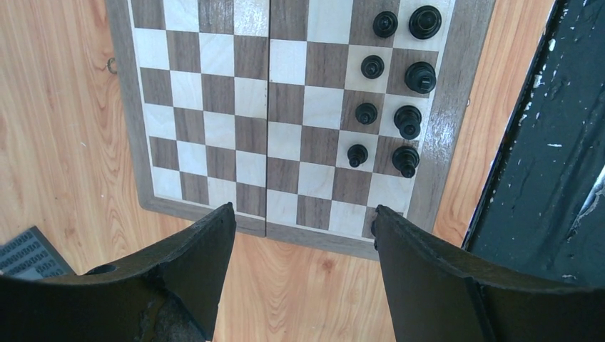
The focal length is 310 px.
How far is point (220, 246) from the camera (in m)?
0.120
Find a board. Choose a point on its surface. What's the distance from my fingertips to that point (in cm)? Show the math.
Where the fingertips would meet: at (305, 210), depth ≈ 14.9 cm
Board: at (246, 87), depth ≈ 24.4 cm
Forward = object depth - fingertip depth = 24.4 - 14.9 = 9.5 cm
Right of the fingertips ≈ -4.7 cm
Down from the fingertips ≈ -8.6 cm
Distance = sqrt(forward^2 + right^2 + down^2) = sqrt(9.5^2 + (-4.7)^2 + (-8.6)^2) = 13.6 cm
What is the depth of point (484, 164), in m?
0.245
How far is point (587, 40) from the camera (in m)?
0.200
